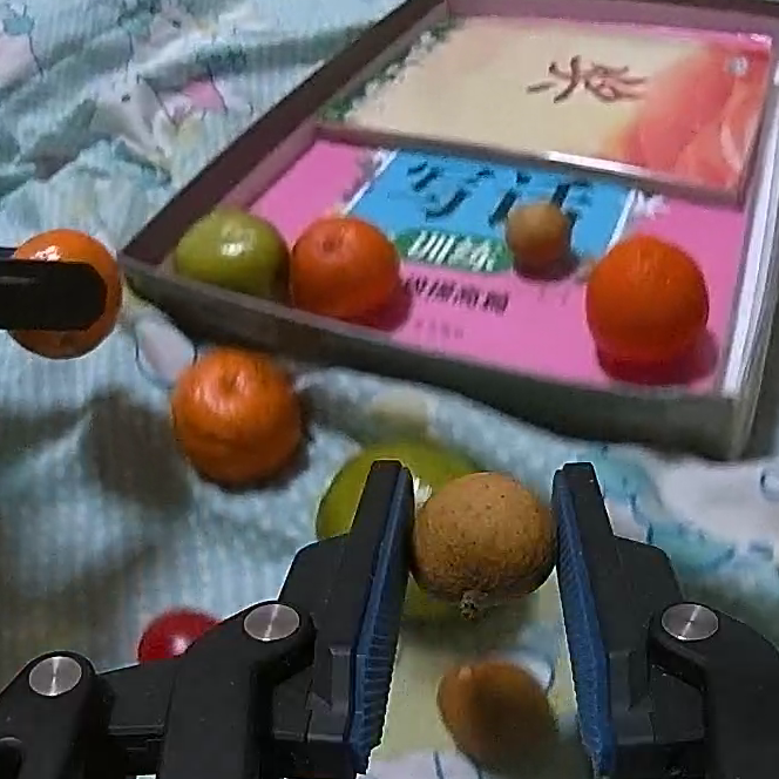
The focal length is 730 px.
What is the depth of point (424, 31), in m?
0.418
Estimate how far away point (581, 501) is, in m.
0.107
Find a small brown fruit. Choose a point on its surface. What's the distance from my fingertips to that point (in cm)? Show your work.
Where the fingertips would meet: pixel (495, 498), depth ≈ 12.9 cm
Small brown fruit: pixel (479, 534), depth ≈ 10.5 cm
Forward = object depth − fingertip depth = 10.5 − 12.9 = -2.4 cm
Right of the fingertips ≈ -0.3 cm
Down from the fingertips ≈ -0.1 cm
Distance = √(forward² + right² + down²) = √((-2.4)² + (-0.3)² + (-0.1)²) = 2.4 cm
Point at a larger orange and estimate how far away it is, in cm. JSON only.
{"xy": [238, 424], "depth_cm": 20.2}
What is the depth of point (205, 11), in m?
0.511
